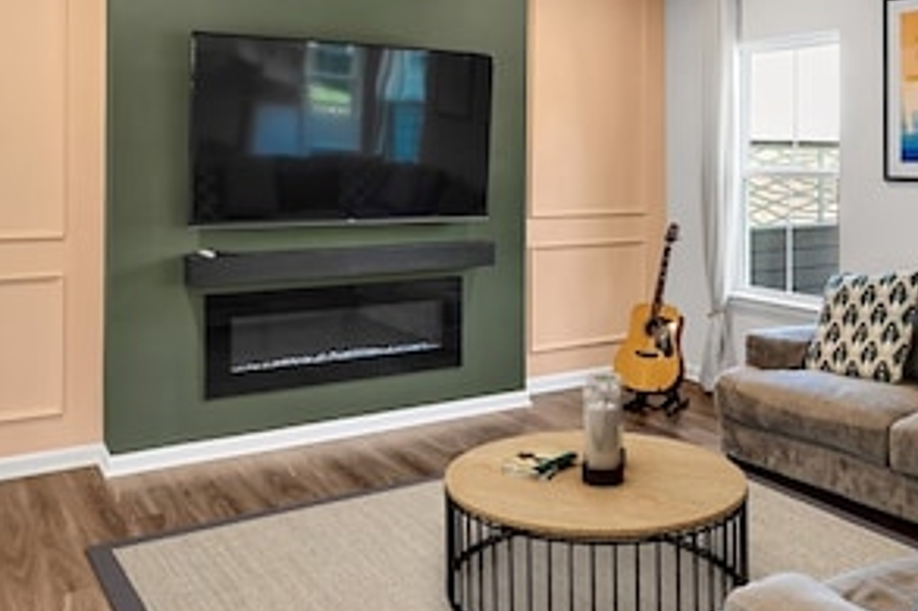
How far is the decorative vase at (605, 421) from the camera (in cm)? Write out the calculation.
Edges: (603, 371), (602, 485)
True size ~ 33.4 cm
Apparent size = sqrt((603 - 602)**2 + (485 - 371)**2) = 114 px
Focal length ~ 990 px
Distance from the camera = focal length * true size / apparent size = 990 * 33.4 / 114 = 290.1 cm
